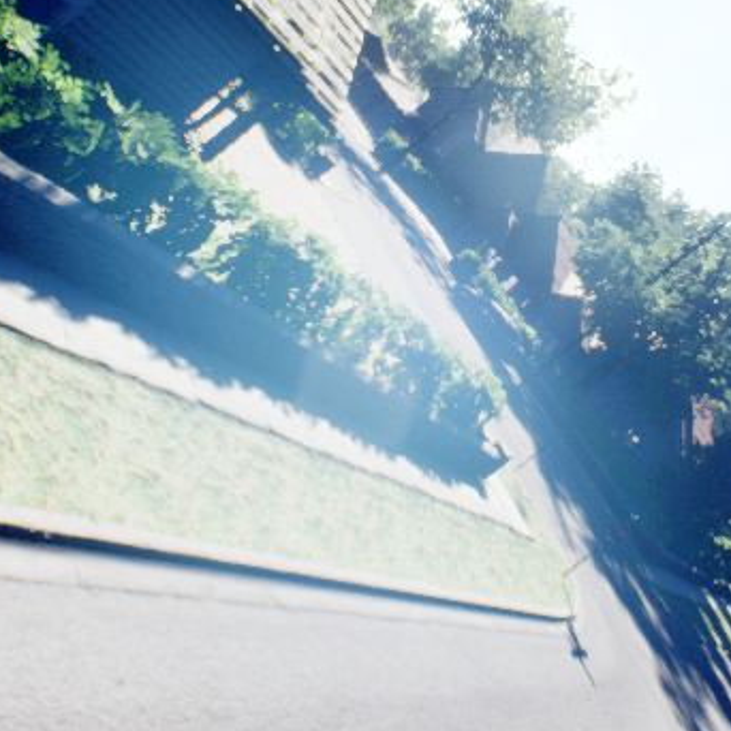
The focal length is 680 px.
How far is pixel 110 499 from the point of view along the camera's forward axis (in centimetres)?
691

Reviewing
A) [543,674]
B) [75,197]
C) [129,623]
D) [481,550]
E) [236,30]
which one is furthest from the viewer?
[481,550]

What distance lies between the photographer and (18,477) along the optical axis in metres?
6.27

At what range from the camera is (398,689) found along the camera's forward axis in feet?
29.1

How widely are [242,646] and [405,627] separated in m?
3.20

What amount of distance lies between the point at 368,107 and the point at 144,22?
6008 cm

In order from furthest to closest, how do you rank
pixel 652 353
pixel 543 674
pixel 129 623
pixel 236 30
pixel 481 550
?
pixel 652 353 > pixel 481 550 > pixel 543 674 > pixel 236 30 > pixel 129 623

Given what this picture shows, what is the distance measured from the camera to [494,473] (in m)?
18.2

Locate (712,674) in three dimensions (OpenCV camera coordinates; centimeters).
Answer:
(1256, 1091, 2501)

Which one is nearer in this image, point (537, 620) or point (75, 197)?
point (75, 197)

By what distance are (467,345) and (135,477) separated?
21812mm

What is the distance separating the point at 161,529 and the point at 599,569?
56.8 feet

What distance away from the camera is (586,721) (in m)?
12.8

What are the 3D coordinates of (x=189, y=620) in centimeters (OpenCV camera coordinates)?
(-145, 215, 696)

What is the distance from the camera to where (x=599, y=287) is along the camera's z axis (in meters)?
33.0

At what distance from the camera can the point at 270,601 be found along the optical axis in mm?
8013

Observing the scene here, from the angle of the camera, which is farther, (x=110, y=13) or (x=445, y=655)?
(x=445, y=655)

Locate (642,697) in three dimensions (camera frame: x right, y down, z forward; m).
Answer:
(6.42, 7.43, 16.30)

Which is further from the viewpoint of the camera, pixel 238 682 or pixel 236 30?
pixel 236 30

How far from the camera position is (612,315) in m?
30.0

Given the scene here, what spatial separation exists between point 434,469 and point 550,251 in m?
37.1

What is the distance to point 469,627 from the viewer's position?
1146cm

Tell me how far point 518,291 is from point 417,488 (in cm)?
3764
